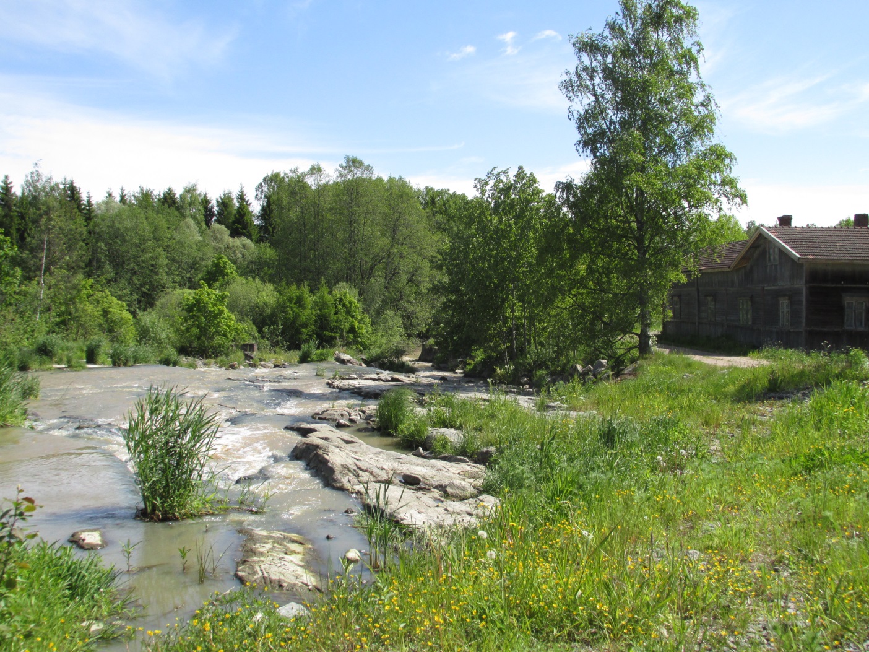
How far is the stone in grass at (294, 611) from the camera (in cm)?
480.3
